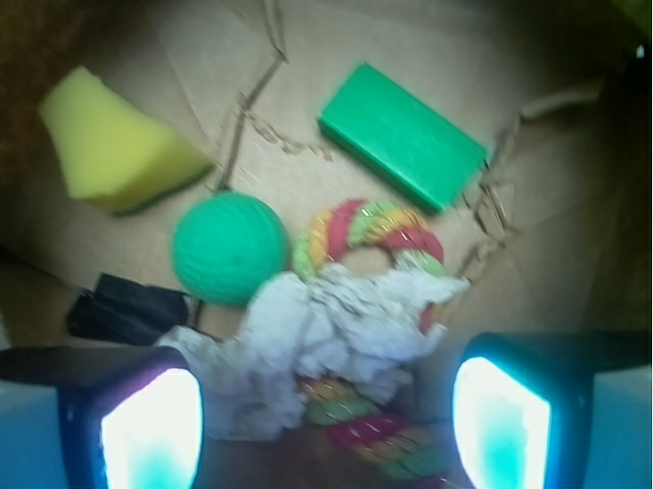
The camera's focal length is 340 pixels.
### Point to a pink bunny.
I don't see a pink bunny.

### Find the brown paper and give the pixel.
(184, 41)

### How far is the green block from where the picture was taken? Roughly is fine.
0.12 meters.

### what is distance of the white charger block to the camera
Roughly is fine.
I can't find the white charger block in this picture.

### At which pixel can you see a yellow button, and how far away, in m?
This image doesn't seem to have a yellow button in it.

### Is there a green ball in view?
Yes.

